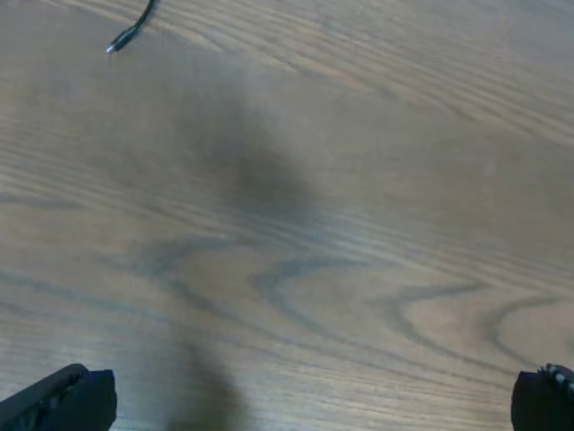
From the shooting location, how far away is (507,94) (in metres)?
0.523

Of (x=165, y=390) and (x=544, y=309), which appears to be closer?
(x=165, y=390)

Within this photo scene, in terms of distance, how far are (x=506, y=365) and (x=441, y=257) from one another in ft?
0.363

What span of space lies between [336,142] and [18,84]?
0.277 metres

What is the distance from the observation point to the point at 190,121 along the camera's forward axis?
1.407 ft

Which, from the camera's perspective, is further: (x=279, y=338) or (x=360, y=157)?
(x=360, y=157)

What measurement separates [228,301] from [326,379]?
0.325 ft

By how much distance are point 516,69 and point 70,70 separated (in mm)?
472

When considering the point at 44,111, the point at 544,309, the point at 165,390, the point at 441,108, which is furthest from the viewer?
the point at 441,108

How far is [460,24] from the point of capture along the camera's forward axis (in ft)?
1.792

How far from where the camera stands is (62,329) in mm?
349

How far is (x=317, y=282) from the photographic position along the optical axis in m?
0.399

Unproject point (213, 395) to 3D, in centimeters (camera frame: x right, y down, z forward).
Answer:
(-5.4, 13.3, 35.3)

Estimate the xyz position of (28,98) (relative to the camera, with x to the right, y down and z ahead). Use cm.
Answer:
(-21.3, -9.6, 40.6)

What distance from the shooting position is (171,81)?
0.440m

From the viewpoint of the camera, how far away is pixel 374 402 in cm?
37.4

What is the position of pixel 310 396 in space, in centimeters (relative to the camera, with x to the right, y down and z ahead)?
(1.9, 14.1, 36.5)

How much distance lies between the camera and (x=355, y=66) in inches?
19.30

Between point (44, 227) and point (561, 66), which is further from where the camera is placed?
point (561, 66)

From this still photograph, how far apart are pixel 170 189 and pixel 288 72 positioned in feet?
0.552

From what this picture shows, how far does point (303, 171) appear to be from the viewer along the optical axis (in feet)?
1.425

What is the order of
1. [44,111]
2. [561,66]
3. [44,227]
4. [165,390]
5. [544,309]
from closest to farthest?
[165,390], [44,227], [44,111], [544,309], [561,66]

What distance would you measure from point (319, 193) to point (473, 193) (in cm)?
16.2
